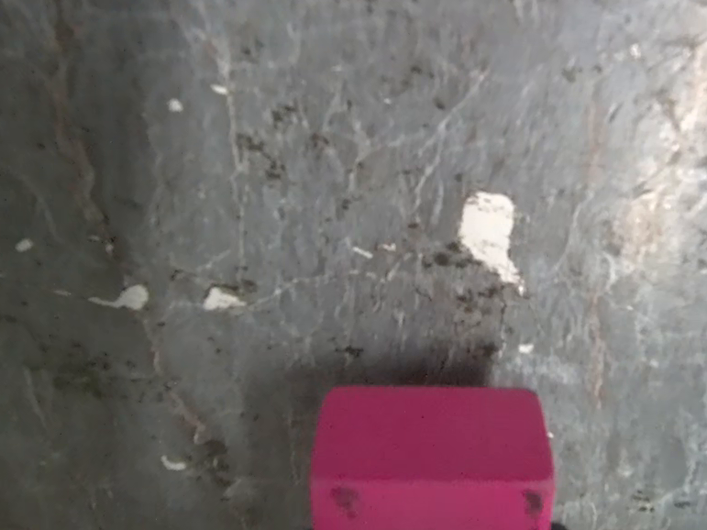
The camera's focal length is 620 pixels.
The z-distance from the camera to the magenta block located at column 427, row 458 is 7.2 centimeters.
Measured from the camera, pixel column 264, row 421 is 9.9 centimeters away.
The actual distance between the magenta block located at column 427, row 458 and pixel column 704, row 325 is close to 4.5 centimeters.
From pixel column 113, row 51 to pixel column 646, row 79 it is 6.5 centimeters.
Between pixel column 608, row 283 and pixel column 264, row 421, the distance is 5.5 centimeters.
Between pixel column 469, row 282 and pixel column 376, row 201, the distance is 1.7 centimeters.
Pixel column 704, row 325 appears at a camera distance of 8.4 centimeters.
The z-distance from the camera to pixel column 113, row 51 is 7.6 centimeters.
